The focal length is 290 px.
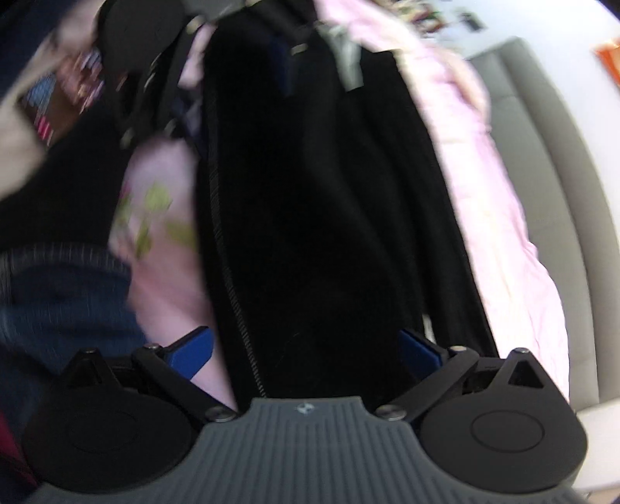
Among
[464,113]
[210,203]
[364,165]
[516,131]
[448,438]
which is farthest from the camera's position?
[516,131]

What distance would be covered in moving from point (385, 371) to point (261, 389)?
0.350 feet

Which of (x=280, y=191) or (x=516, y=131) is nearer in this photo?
(x=280, y=191)

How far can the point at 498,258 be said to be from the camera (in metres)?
0.621

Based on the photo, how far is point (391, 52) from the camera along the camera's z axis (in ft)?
1.526

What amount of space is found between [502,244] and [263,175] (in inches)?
28.28

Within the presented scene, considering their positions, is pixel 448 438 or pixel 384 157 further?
pixel 384 157

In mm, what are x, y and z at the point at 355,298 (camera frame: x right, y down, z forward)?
(40, 32, 236)

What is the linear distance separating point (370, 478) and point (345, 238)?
21.2cm

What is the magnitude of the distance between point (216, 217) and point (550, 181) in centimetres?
140.9

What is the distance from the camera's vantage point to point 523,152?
993mm

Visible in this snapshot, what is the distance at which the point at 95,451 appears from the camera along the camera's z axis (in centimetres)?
3.6

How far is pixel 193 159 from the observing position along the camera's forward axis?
0.241 meters

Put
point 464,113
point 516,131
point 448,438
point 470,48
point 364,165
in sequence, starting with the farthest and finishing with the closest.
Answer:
point 470,48
point 516,131
point 464,113
point 364,165
point 448,438

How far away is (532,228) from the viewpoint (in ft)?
3.224

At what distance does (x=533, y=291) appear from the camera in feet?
2.469

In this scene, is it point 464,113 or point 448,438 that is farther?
point 464,113

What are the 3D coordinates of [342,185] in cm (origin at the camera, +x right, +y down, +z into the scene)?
(3.3, -7.0, 26.8)

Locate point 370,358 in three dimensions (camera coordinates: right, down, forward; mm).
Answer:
(53, 83, 231)

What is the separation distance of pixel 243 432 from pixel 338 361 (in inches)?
7.33

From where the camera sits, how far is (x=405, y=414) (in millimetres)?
56

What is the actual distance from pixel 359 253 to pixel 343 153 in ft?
0.424

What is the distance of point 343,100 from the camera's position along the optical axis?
0.339m
